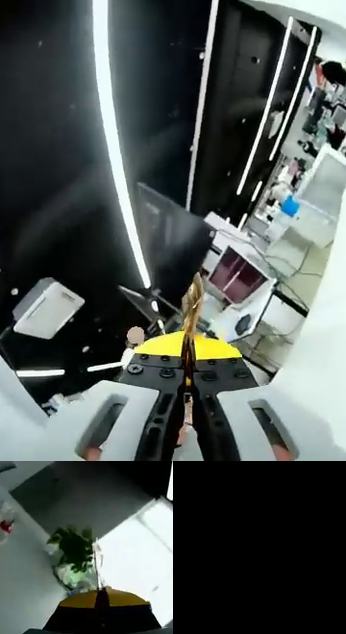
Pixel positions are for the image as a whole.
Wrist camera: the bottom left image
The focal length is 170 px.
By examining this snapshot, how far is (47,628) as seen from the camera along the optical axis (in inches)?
2.85

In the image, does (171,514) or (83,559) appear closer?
(83,559)

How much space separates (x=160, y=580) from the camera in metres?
2.290

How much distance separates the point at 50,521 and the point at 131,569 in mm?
1670

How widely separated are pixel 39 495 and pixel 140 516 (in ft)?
6.851

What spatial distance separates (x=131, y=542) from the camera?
8.632 ft

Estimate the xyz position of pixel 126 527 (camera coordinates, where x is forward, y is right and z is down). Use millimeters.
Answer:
(2747, 681, -330)

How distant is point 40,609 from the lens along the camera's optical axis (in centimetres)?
57.8

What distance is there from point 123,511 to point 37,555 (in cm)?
215.5

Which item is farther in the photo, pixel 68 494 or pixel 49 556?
pixel 68 494

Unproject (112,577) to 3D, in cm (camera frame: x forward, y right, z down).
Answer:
(251.6, 38.0, 47.0)

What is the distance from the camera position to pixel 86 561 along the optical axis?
1.212 metres

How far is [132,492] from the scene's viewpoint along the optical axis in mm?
2892

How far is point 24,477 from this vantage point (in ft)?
9.021

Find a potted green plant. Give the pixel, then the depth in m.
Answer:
[73,549], 1.183 m

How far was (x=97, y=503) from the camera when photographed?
2.958 metres

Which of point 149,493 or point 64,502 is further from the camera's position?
point 64,502

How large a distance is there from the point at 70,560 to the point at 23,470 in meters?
2.306
